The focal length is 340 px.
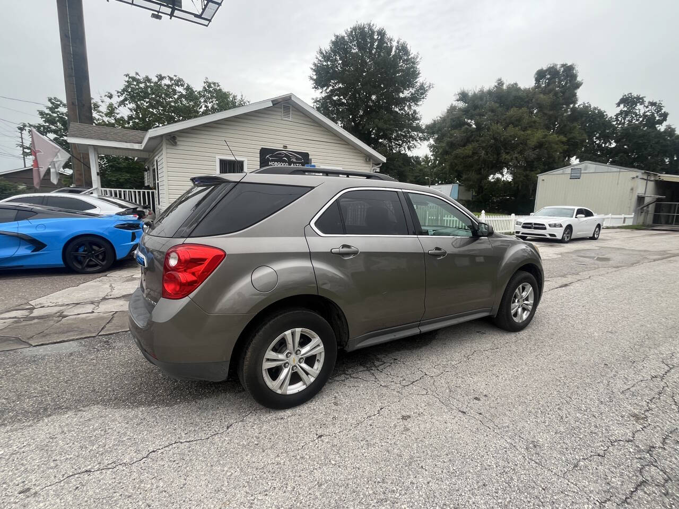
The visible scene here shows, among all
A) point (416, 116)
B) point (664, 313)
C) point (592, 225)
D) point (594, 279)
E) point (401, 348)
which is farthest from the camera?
point (416, 116)

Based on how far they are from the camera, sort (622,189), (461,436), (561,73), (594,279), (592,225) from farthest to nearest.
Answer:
(561,73), (622,189), (592,225), (594,279), (461,436)

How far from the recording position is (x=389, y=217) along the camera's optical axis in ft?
9.71

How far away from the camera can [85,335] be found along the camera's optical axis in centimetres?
370

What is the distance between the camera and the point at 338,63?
3378 cm

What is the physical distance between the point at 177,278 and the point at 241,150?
10.6 meters

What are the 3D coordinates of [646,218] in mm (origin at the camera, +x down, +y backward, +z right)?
(-2630, -24297, 22208)

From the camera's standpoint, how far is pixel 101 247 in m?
6.41

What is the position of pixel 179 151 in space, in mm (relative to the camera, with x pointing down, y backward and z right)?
(-3301, -10742, -5134)

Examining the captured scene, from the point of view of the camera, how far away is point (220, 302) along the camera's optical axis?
213cm

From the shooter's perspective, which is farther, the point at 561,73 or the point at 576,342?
the point at 561,73

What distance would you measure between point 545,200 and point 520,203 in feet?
36.2

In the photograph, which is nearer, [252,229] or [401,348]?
[252,229]

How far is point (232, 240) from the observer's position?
2201 mm

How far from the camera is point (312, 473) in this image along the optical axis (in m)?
1.88

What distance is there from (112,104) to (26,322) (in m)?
32.3

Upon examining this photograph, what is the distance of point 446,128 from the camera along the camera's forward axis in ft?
120

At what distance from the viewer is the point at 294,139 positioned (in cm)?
1257

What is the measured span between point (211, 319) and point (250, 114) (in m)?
11.1

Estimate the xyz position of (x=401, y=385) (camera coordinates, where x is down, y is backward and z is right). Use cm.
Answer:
(109, -281, 52)

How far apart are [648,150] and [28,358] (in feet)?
191

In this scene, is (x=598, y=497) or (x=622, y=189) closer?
(x=598, y=497)

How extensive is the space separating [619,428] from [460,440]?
1142mm
